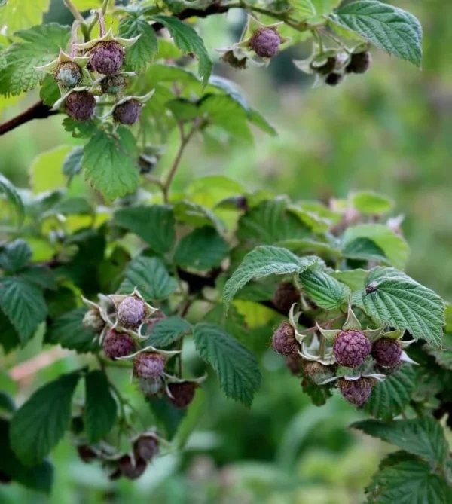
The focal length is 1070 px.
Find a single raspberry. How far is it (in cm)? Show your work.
Position in the image: (351, 348)
Edges: (337, 361), (364, 336)
Apparent size = sqrt((364 - 337)**2 + (361 - 336)**2) = 37 px
True size ~ 1.3 cm
Depth = focal length * true size / apparent size = 1070 * 1.3 / 37 = 37.6 cm
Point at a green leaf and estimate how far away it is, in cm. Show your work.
Position in the image: (410, 436)
Edges: (352, 423), (447, 446)
Apparent size = sqrt((447 - 352)**2 + (446 - 423)**2) = 98 px
True size ~ 4.3 cm
Depth = focal length * true size / apparent size = 1070 * 4.3 / 98 = 46.9 cm
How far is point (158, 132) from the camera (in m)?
0.528
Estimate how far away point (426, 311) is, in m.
0.405
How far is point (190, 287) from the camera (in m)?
0.527
